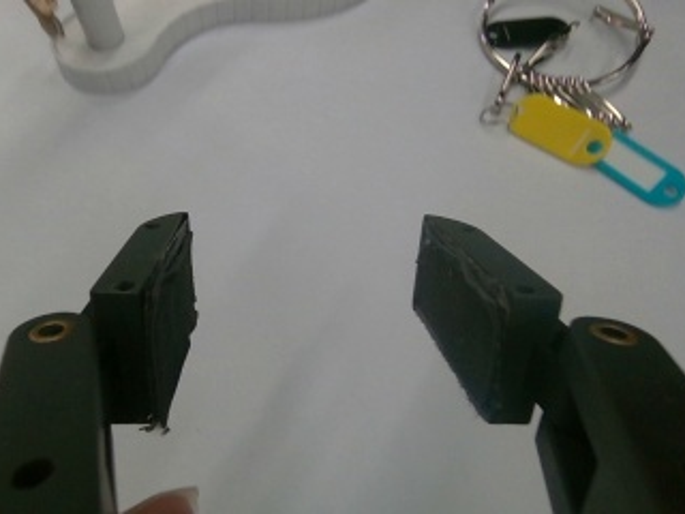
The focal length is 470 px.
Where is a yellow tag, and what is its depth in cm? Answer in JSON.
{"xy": [549, 123], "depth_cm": 22.7}
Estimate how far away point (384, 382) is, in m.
0.18
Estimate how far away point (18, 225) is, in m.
0.21
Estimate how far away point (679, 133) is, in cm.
23.9
